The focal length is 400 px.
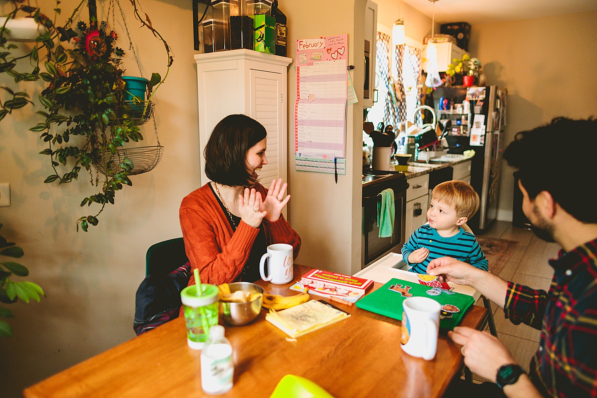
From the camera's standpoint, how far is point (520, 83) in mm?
5594

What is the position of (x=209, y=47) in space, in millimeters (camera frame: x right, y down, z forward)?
(-520, -884, 2355)

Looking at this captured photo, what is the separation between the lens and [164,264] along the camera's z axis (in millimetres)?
1679

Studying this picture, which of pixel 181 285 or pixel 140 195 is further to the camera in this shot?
pixel 140 195

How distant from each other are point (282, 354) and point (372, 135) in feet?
9.48

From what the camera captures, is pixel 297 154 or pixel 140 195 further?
pixel 297 154

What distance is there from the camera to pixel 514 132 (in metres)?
5.72

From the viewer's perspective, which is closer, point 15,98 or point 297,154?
point 15,98

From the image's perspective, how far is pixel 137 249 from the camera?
2.22 meters

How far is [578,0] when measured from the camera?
455cm

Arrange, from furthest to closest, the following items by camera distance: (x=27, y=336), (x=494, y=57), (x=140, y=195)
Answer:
1. (x=494, y=57)
2. (x=140, y=195)
3. (x=27, y=336)

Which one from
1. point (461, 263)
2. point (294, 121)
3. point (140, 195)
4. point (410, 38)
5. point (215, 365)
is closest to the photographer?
point (215, 365)

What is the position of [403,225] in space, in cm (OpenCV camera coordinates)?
(91, 23, 348)

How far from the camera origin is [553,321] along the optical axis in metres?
0.86

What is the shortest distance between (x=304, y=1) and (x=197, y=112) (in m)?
0.97

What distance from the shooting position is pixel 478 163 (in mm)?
5098

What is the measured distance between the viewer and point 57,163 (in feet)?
5.68

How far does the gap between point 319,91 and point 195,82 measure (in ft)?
2.52

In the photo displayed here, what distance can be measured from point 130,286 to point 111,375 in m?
1.41

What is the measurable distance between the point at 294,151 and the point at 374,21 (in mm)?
1262

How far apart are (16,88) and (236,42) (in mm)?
1110

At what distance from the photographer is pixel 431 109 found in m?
4.76

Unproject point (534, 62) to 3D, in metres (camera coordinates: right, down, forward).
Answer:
(3.21, -1.85, 5.47)
